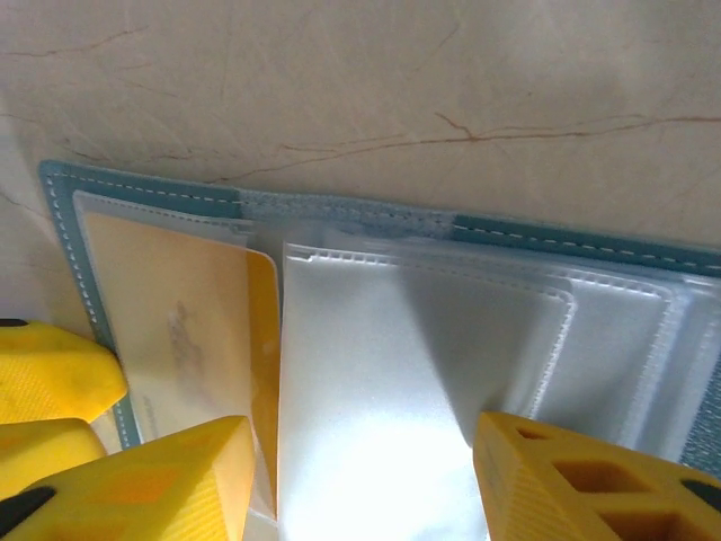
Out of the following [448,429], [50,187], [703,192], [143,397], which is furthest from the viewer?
[143,397]

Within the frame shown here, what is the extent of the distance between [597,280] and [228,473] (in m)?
0.073

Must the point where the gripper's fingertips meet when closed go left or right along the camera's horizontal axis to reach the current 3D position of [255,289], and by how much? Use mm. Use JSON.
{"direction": "left", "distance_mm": 23}

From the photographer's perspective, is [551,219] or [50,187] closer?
[551,219]

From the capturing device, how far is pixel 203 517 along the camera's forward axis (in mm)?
67

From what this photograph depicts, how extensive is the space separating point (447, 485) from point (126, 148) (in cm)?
10.9

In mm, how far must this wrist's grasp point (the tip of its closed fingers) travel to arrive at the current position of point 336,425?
10

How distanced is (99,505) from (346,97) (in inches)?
2.97

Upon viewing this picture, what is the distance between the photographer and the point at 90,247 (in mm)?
121

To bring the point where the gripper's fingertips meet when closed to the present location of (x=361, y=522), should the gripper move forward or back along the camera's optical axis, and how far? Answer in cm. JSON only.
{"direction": "forward", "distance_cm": 2.4}

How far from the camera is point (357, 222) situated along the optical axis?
0.292 feet

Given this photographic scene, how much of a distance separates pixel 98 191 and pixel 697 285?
0.426ft

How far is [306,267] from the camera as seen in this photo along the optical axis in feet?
0.282

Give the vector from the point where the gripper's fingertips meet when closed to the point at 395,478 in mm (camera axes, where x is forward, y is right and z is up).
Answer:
(12, 8, -14)

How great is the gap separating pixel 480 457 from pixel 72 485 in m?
0.071

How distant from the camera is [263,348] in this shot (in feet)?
0.338

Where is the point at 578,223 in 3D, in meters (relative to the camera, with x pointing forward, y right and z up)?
(0.076, 0.039, 0.008)

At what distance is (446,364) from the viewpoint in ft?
0.286

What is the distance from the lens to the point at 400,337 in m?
0.087

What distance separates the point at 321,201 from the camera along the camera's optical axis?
0.091 m

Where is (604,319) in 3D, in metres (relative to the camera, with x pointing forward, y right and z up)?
(0.076, 0.043, -0.008)

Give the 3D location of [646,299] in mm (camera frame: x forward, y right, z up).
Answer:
(74, 49, -5)

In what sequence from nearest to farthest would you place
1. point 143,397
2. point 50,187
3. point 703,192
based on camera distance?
point 703,192 < point 50,187 < point 143,397

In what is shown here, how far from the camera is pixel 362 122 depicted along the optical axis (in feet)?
0.270

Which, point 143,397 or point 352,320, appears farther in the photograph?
point 143,397
